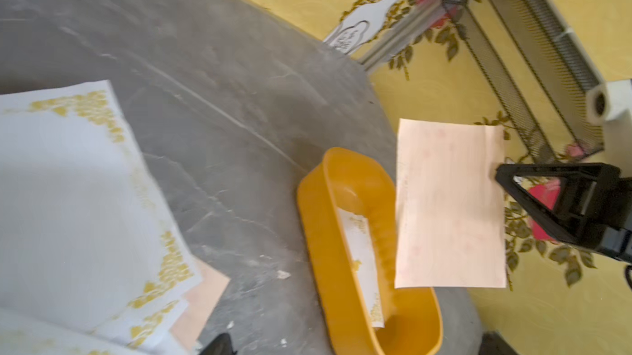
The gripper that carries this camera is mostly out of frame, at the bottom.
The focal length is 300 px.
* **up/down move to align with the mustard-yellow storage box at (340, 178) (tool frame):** down: 0.107 m
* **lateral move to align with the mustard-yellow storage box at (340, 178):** left: 0.018 m
